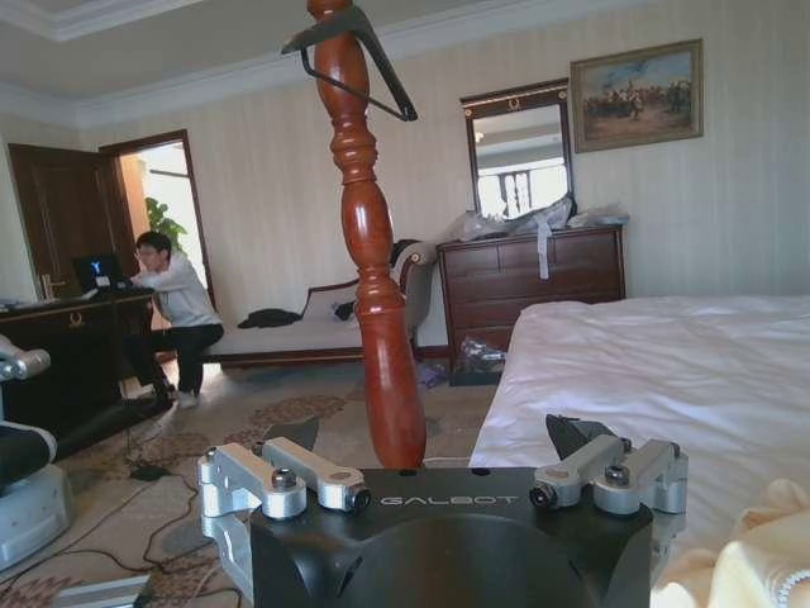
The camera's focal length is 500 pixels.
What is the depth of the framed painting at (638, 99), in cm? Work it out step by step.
True span ≈ 61.0 cm
Opposite edges: (633, 51), (644, 143)
Apparent span = √((644 - 633)² + (143 - 51)²) = 93 px
Distance = focal length · true span / apparent span = 500 · 61.0 / 93 = 328.0 cm
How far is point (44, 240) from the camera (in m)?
4.023
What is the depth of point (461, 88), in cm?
365.3
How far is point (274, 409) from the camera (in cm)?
310.1
